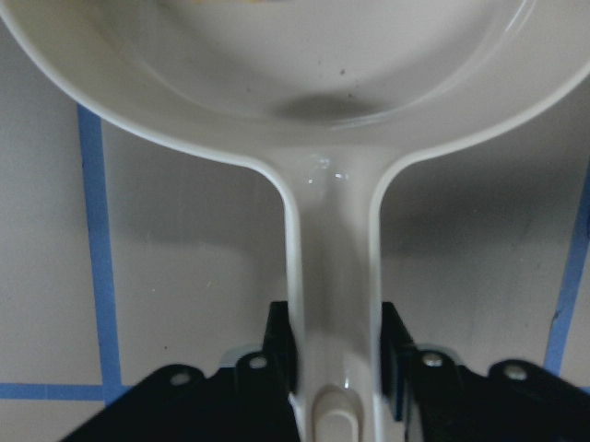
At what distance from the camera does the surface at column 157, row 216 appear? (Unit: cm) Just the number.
20.5

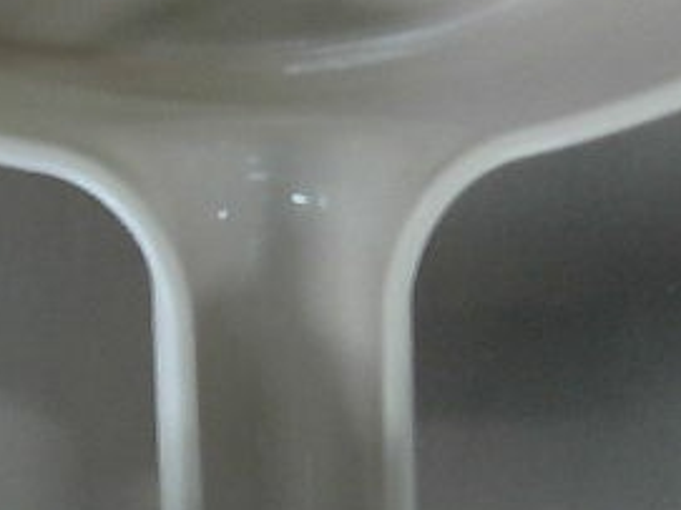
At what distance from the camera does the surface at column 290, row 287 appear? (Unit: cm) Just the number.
14.7

